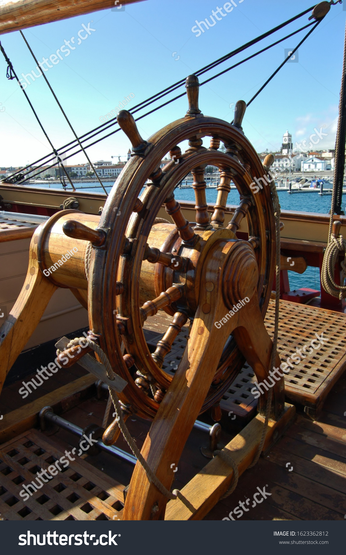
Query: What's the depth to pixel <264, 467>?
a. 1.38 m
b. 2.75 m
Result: b.
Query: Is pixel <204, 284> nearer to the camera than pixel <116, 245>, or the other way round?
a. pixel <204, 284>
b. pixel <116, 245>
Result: b.
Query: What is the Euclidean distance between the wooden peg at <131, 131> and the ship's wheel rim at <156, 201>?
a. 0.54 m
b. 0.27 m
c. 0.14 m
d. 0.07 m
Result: b.
